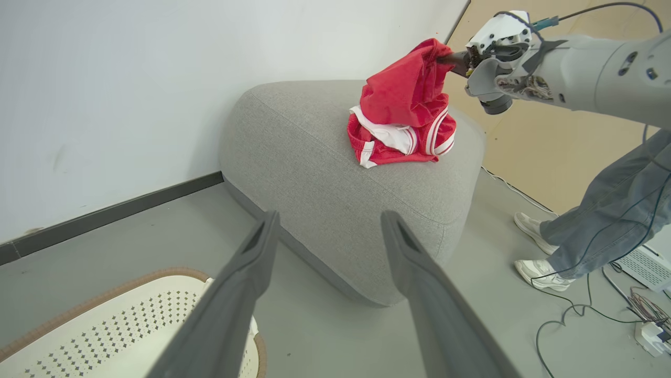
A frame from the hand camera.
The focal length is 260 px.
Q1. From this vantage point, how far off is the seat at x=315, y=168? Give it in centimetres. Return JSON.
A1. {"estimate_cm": 47.6}

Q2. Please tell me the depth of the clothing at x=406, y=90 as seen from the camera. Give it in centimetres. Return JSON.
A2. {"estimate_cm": 41.8}

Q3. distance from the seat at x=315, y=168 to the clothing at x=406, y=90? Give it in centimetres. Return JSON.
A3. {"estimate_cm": 20.5}

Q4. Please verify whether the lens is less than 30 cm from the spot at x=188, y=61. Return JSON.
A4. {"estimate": false}

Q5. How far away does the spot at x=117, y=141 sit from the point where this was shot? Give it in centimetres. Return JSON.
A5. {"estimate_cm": 44.5}

